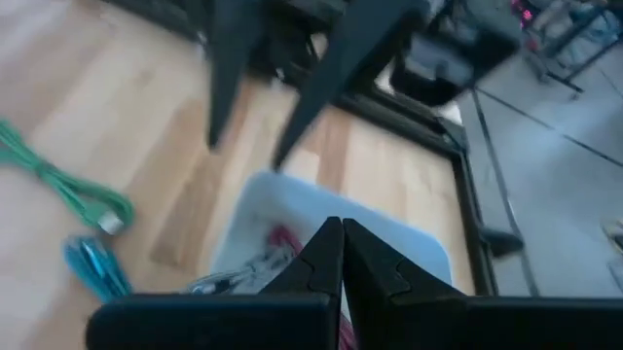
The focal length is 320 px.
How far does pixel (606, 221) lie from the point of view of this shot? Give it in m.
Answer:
I'd estimate 2.42 m.
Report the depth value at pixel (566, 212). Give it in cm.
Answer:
Roughly 225 cm from the viewpoint.
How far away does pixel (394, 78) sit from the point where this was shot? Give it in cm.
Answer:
It's roughly 16 cm from the lens.
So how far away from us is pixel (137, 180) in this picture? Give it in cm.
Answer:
I'd estimate 28 cm.
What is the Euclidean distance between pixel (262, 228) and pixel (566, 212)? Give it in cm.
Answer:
Close to 272 cm.
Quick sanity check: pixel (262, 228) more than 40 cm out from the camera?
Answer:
no
